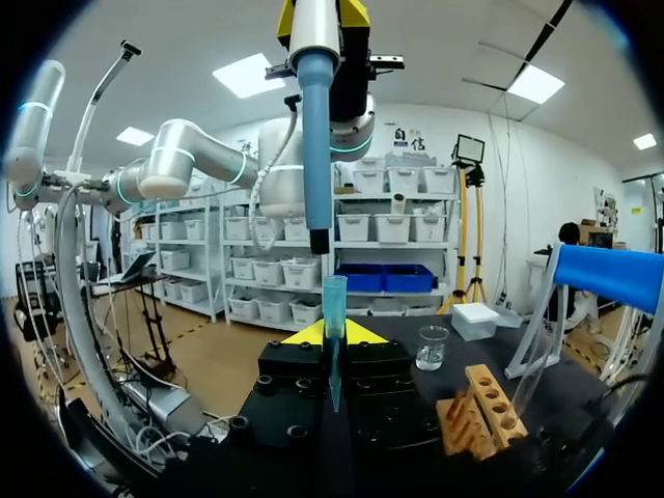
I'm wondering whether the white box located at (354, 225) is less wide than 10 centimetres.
no
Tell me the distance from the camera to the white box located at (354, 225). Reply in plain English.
189 centimetres.
